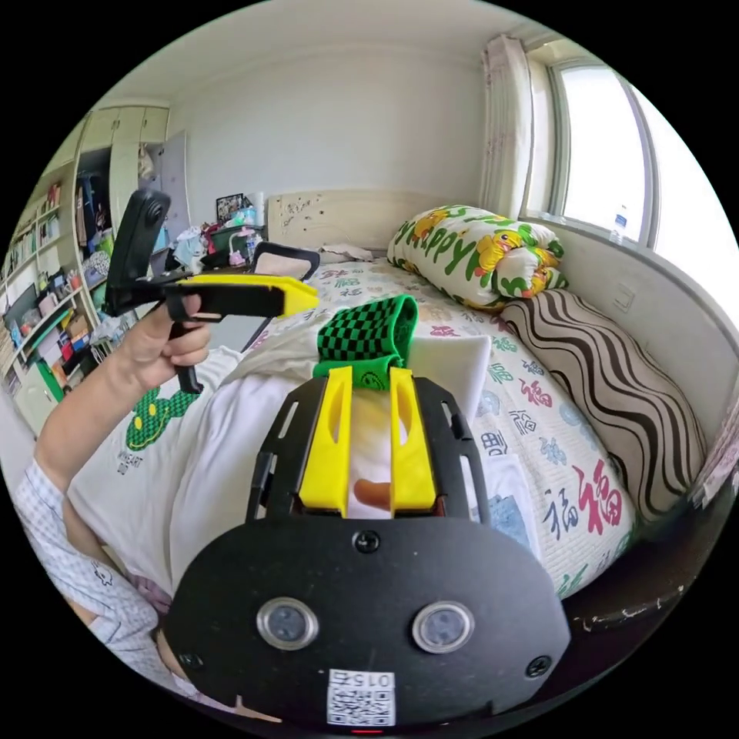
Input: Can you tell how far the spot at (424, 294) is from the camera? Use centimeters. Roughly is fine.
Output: Its depth is about 114 centimeters.
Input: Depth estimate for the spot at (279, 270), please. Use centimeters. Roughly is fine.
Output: Somewhere near 147 centimeters.
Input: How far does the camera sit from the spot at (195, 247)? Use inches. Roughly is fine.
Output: 58 inches.
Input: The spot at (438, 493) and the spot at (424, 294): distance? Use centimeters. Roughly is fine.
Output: Roughly 121 centimeters.
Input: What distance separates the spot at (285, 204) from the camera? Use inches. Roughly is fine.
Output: Depth: 66 inches.
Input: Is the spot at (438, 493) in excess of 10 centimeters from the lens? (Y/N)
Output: N
